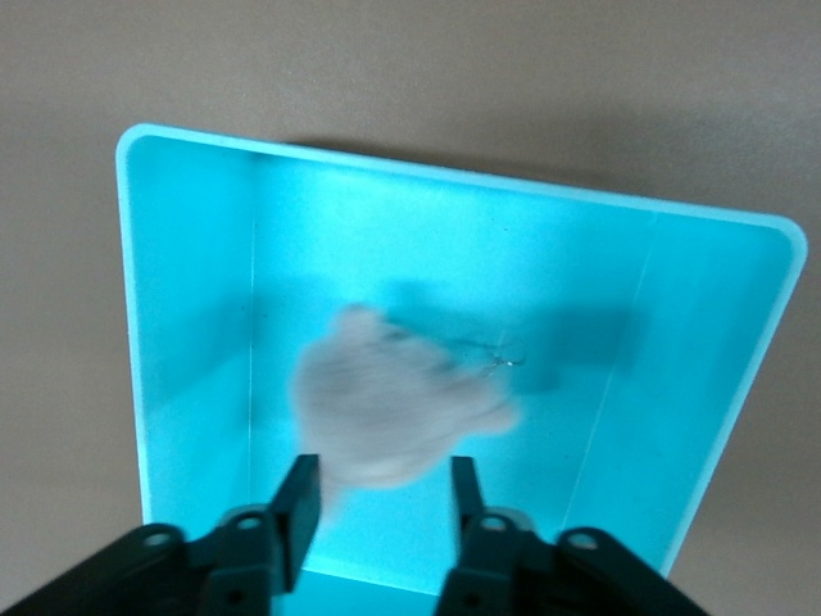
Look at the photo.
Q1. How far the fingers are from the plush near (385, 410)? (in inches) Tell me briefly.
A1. About 4 inches straight-line.

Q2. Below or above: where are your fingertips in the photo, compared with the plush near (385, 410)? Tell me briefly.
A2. In the photo, the fingertips are below the plush near (385, 410).

